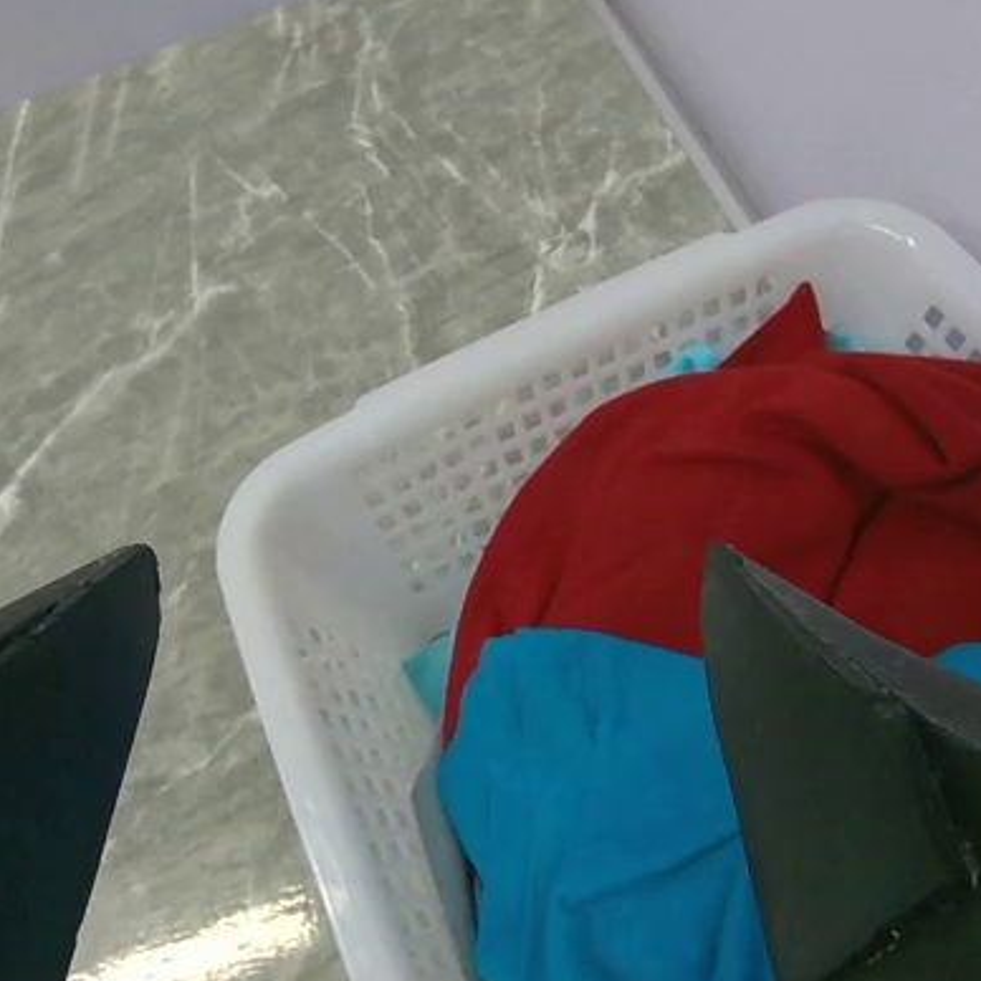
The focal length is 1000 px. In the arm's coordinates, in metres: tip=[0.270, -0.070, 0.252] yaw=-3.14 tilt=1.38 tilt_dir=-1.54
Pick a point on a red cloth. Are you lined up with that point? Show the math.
Red cloth: at (891, 481)
Where the gripper would land if lowered straight down: (540, 778)
Error right in the image ≈ 0.105 m
Error up in the image ≈ 0.071 m
Image right, in the arm's axes = (cos(yaw), sin(yaw)) = (cos(-3.14), sin(-3.14)) = (-1.000, -0.002)
Image up, in the arm's axes = (-sin(yaw), cos(yaw)) = (0.002, -1.000)
Move = error right × image right + error up × image up = 0.105 × (-1.000, -0.002) + 0.071 × (0.002, -1.000) = (-0.105, -0.071) m
Goal = tip + move = (0.270, -0.070) + (-0.105, -0.071) = (0.165, -0.141) m
Length of the move = √((-0.105)² + (-0.071)²) = 0.127 m
Lined up (within 0.02 m)? 0.127 ≥ 0.02, so no
